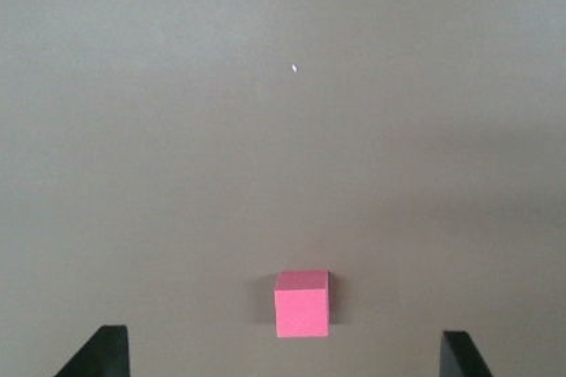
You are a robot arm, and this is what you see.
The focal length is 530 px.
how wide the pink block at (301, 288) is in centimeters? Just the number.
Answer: 6.3
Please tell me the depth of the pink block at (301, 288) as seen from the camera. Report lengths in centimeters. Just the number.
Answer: 62.4
